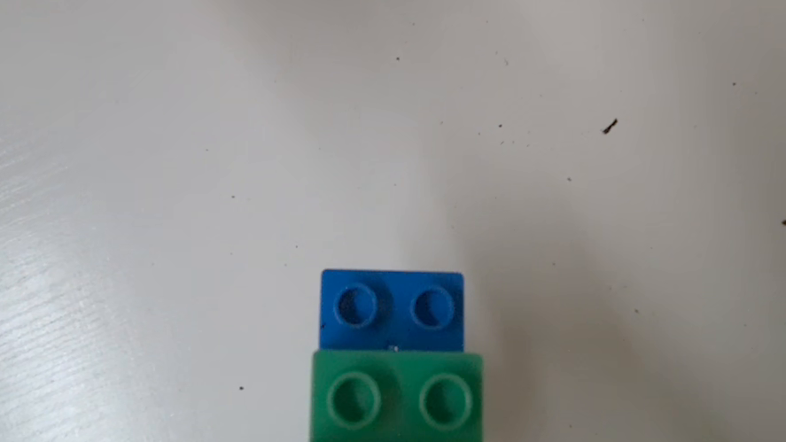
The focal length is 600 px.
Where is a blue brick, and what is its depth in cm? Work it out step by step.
Pixel: (382, 311)
Endpoints: (321, 309), (463, 313)
Span in pixels = √((463 - 321)² + (313 - 309)²) = 142 px
True span ≈ 2.8 cm
Distance = focal length × true span / span in pixels = 600 × 2.8 / 142 = 11.8 cm
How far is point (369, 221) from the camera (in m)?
0.23
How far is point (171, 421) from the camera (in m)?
0.22
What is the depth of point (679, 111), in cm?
24.3
